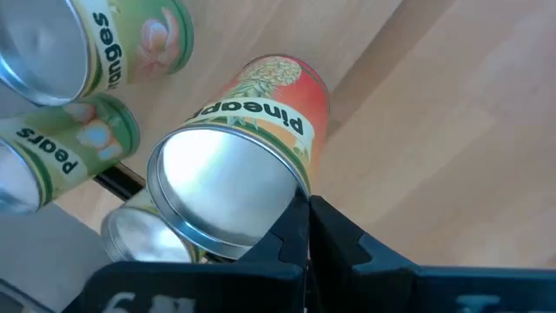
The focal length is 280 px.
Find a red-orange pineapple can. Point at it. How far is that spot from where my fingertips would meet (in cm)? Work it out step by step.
Where the fingertips would meet: pixel (306, 208), depth: about 11.0 cm
Red-orange pineapple can: pixel (232, 164), depth: about 11.8 cm
Ahead = object depth - fingertip depth = 11.8 - 11.0 = 0.8 cm
Right of the fingertips: about -3.0 cm
Down from the fingertips: about -1.7 cm
Straight-line distance = sqrt(ahead^2 + right^2 + down^2) = sqrt(0.8^2 + (-3.0)^2 + (-1.7)^2) = 3.5 cm
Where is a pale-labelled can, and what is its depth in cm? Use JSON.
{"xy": [83, 47], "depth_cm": 13.6}
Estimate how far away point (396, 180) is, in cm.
27.8
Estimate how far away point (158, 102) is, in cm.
24.8
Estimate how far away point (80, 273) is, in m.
2.173
